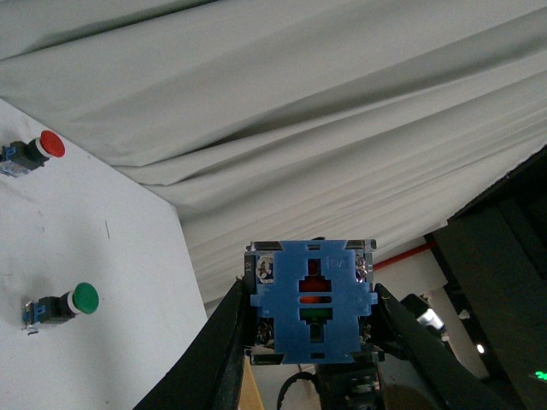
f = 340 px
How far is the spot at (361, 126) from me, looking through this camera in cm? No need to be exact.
approx. 81 cm

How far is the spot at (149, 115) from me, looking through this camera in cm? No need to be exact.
approx. 59 cm

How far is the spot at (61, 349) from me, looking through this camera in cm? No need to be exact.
approx. 42 cm

